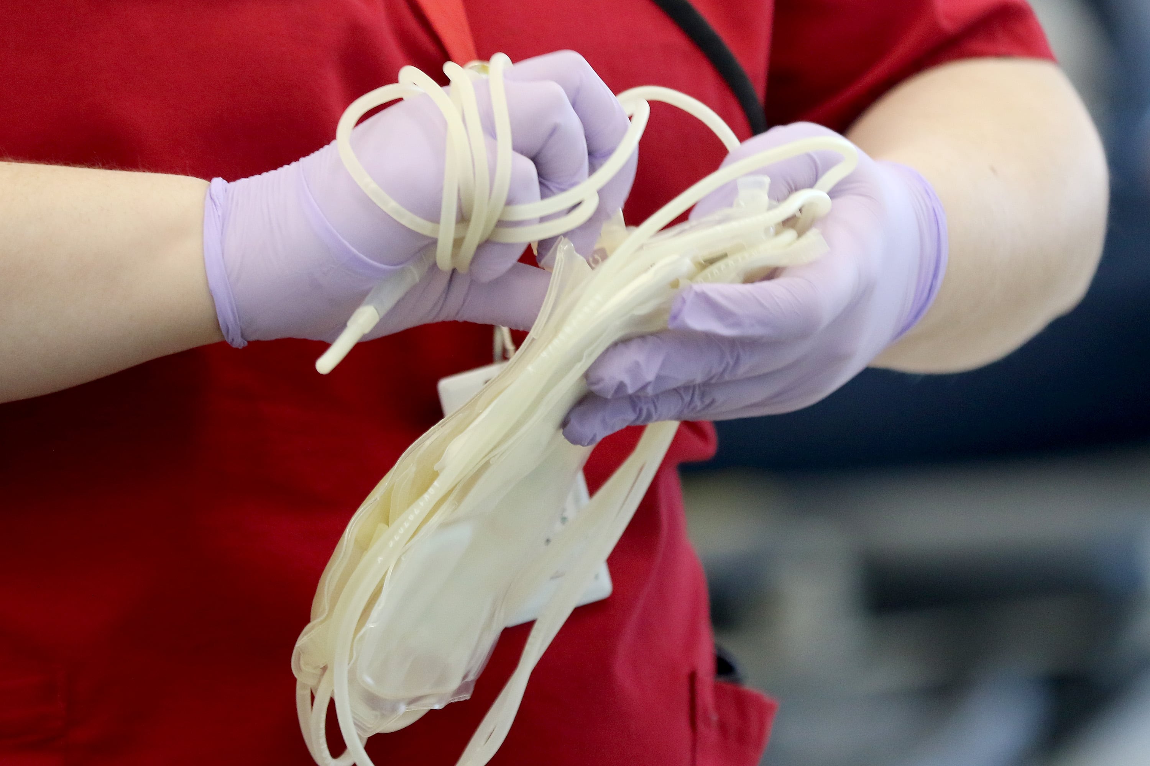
(1) What's the actual width across the purple latex glove at x=355, y=244 (inches)?
Solution: It measures about 3.3 in.
